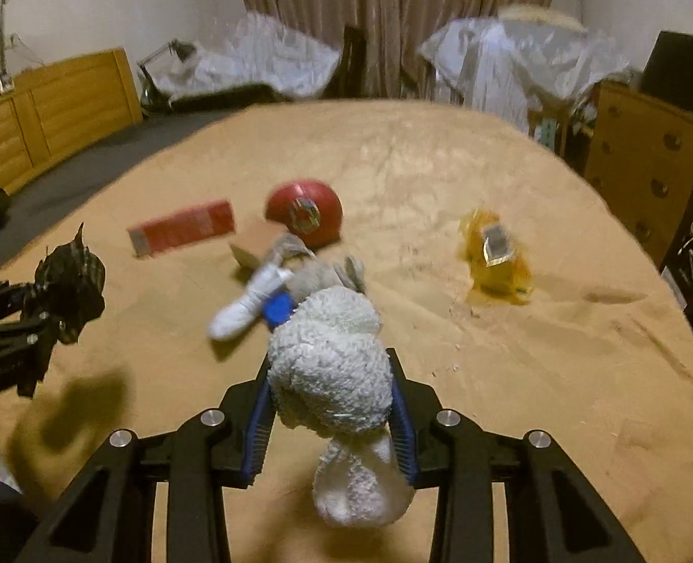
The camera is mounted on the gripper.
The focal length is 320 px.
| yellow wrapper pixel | (496, 256) |
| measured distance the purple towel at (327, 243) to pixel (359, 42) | No purple towel in view |
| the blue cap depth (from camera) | 22.8 centimeters |
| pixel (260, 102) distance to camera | 151.5 centimeters |
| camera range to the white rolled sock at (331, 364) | 8.6 centimeters |
